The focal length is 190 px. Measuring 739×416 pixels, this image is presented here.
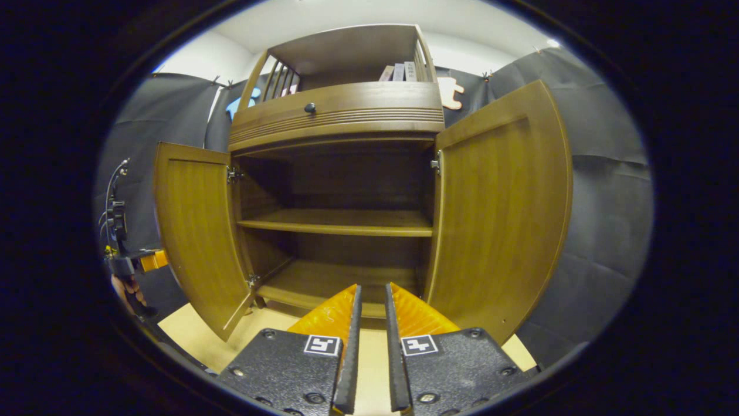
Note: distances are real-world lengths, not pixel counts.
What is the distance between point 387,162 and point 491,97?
3.178ft

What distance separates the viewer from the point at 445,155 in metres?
0.32

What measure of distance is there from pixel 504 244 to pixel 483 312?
0.10 meters

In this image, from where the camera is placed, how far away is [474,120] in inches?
7.66

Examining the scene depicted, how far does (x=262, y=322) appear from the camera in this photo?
460 mm

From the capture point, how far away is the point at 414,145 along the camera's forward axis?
0.42 meters

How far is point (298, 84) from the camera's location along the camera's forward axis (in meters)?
0.69

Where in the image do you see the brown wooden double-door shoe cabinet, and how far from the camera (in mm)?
[342, 114], 354 mm

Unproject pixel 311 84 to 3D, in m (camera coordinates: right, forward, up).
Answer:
(-0.280, 0.686, 0.678)

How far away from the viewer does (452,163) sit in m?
0.29

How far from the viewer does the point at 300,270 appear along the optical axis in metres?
0.69

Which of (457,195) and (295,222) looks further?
(295,222)

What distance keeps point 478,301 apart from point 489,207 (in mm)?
138

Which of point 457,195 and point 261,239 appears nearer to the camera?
point 457,195

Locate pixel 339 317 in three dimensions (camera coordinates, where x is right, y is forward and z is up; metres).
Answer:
(-0.018, 0.091, -0.072)

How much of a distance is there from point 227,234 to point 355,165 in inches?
20.15

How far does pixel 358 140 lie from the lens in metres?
0.37

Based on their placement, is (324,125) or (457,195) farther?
(324,125)
